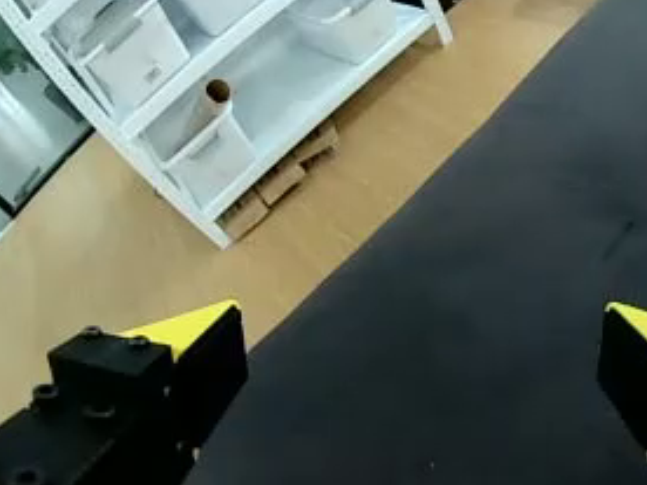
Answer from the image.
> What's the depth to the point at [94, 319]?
179.4 cm.
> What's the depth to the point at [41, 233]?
241.8 cm.
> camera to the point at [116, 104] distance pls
127.4 cm.
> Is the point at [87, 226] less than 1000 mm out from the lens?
No.
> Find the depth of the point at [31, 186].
280.0 cm.
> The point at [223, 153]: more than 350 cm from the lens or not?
No.
